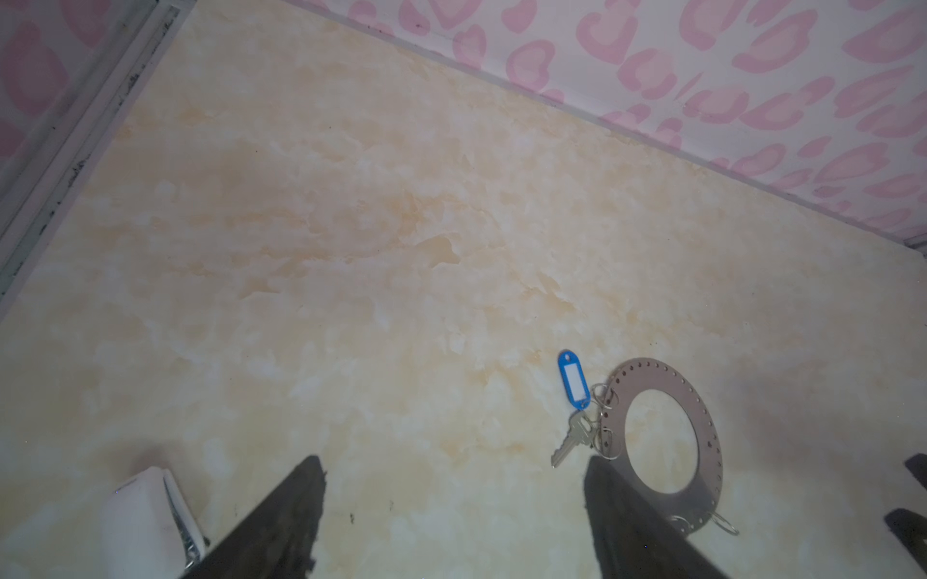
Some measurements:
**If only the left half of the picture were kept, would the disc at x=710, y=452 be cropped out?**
Yes

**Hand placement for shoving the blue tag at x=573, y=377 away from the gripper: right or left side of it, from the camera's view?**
Left

